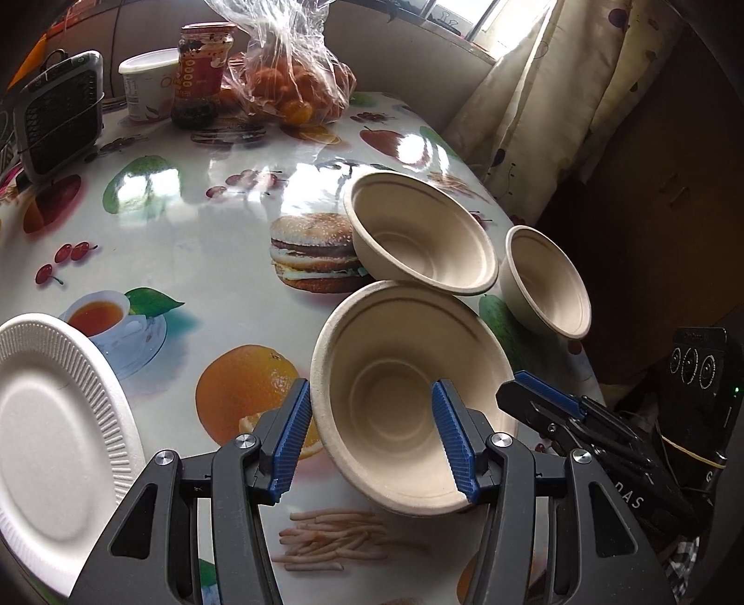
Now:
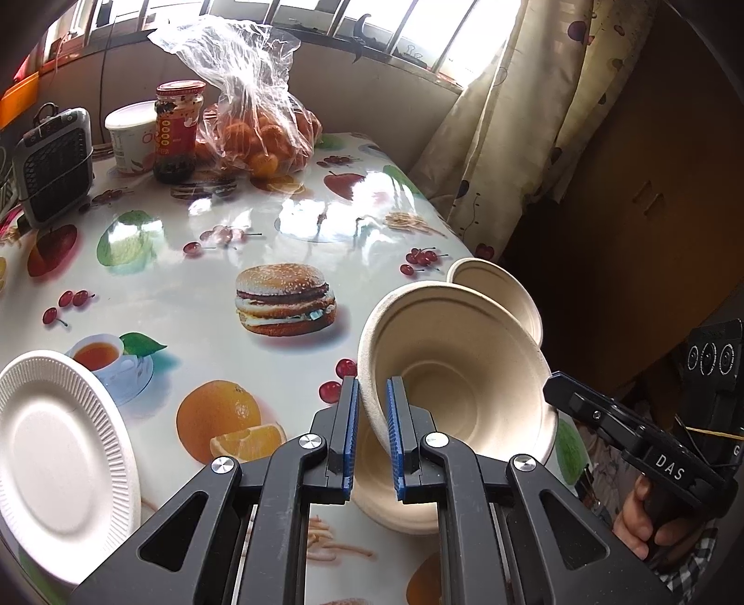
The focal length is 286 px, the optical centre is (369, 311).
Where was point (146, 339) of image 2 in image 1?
[158, 295]
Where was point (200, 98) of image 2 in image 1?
[230, 39]
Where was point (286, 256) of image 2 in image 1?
[323, 206]
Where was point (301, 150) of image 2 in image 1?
[337, 100]
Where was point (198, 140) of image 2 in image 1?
[223, 85]
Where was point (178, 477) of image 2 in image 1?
hidden
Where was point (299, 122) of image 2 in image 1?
[336, 72]
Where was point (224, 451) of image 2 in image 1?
hidden
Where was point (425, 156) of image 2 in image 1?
[455, 123]
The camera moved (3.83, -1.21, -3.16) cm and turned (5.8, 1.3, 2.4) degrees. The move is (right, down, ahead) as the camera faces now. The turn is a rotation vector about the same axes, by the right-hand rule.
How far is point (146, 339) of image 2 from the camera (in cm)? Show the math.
Same point in image 1: (158, 295)
Lens distortion: too large to triangulate
Depth ≈ 17.7 cm
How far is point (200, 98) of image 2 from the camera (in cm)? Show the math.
Same point in image 1: (230, 39)
Lens distortion: too large to triangulate
Depth ≈ 22.9 cm
